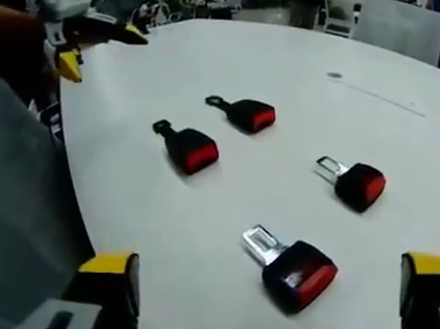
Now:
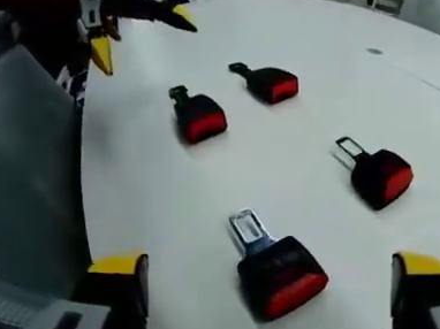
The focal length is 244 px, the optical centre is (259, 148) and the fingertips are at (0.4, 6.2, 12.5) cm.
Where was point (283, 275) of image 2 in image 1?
[302, 272]
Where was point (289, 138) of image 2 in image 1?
[275, 162]
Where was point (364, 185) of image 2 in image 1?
[347, 194]
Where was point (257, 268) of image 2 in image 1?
[278, 271]
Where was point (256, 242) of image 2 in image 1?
[271, 250]
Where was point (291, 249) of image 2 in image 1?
[304, 250]
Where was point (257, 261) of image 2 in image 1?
[278, 265]
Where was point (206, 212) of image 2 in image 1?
[218, 231]
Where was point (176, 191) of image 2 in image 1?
[185, 217]
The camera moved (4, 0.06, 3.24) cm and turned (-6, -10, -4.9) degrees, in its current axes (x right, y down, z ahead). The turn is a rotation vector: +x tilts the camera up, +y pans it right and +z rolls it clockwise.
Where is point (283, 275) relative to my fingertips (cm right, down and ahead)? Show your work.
Match in image 1: (302, 272)
Lens distortion: significant, but it mostly cancels in the depth
With the camera's turn undone = (302, 272) rotated by (6, 10, 4.9) degrees = (335, 251)
Disparity in x = 335 - 283 = 52 px
Pixels from centre = 335 - 259 = 76 px
Depth = (focal length * move right - pixels from centre * move ahead) / disparity = (244 * 4 - 76 * 3.24) / 52 = (976 - 246.24) / 52 = 729.76 / 52 = 14.0 cm
Right of the camera: about 1.6 cm
Down from the camera: about 8.1 cm
From the fingertips = (right, down, depth) - fingertips = (1.6, 8.1, 14.0) - (0.4, 6.2, 12.5) = (1.2, 1.9, 1.5) cm
Between the fingers? no
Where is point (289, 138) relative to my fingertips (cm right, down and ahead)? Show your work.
Match in image 1: (275, 162)
Lens distortion: small
With the camera's turn undone = (275, 162) rotated by (6, 10, 4.9) degrees = (318, 140)
Disparity in x = 318 - 289 = 29 px
Pixels from centre = 318 - 259 = 59 px
Depth = (focal length * move right - pixels from centre * move ahead) / disparity = (244 * 4 - 59 * 3.24) / 29 = (976 - 191.16) / 29 = 784.84 / 29 = 27.1 cm
Right of the camera = (x - centre x) * depth / focal length = (289 - 259) * 27.1 / 244 = 3.3 cm
Down from the camera = (y - centre y) * depth / focal length = (138 - 148) * 27.1 / 244 = -1.1 cm
From the fingertips = (right, down, depth) - fingertips = (3.3, -1.1, 27.1) - (0.4, 6.2, 12.5) = (2.9, -7.3, 14.6) cm
Between the fingers? no
